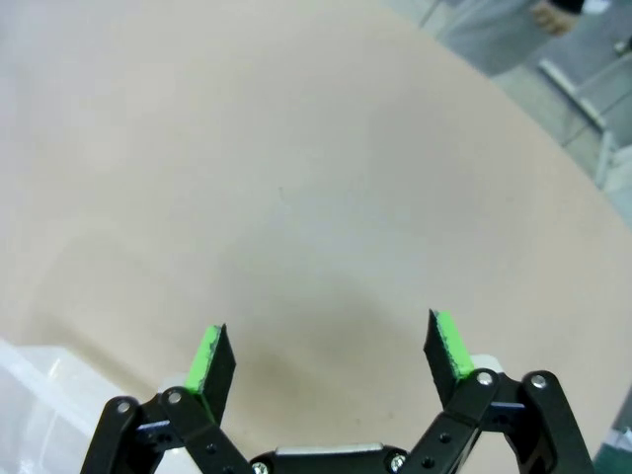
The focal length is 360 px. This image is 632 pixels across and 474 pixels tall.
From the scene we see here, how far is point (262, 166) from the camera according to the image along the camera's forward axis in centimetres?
25.4

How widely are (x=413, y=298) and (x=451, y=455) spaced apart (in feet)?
0.637

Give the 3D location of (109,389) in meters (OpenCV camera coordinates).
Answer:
(-0.159, 0.111, 0.226)

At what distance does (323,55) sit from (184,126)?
12.6cm

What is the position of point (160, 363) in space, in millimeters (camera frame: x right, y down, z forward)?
(-113, 87, 234)

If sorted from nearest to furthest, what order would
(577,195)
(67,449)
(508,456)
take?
(67,449), (508,456), (577,195)

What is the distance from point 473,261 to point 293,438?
0.196 m

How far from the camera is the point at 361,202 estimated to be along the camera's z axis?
260mm

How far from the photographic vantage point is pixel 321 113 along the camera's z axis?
0.861 feet

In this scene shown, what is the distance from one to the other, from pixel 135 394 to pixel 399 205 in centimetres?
24.6

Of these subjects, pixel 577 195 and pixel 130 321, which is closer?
pixel 130 321

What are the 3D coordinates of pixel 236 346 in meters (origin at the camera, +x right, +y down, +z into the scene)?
(-0.056, 0.072, 0.241)

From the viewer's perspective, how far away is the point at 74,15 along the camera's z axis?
9.65 inches

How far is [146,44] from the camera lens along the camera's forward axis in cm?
25.1

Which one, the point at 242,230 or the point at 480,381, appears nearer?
the point at 480,381

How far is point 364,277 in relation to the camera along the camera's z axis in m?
0.256

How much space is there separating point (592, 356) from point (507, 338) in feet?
0.424

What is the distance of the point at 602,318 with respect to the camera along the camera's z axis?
281 millimetres

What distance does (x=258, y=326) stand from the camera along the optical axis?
0.244 meters

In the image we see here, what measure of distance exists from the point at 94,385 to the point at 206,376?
192mm

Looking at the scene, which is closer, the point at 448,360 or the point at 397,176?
the point at 448,360

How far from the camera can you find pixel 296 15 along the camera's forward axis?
269mm

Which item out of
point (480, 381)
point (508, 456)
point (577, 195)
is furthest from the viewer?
point (577, 195)
